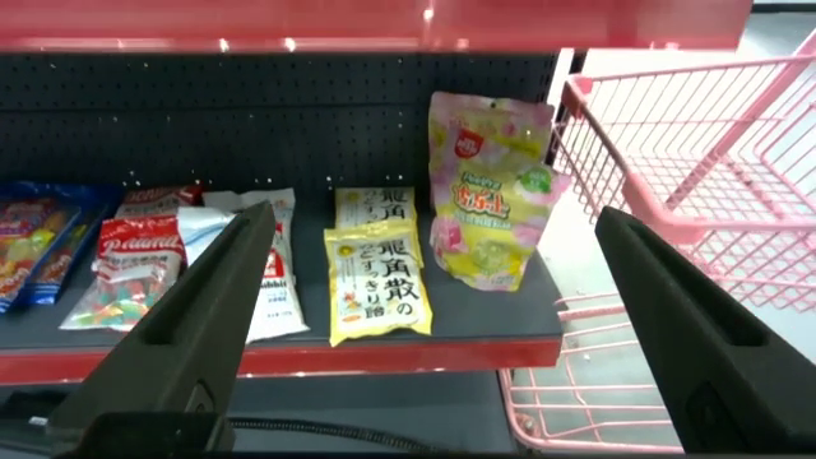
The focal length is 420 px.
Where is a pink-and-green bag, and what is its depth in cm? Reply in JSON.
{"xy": [491, 191], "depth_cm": 49.7}
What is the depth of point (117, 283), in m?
0.54
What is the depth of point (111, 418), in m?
0.06
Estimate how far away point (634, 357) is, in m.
0.99
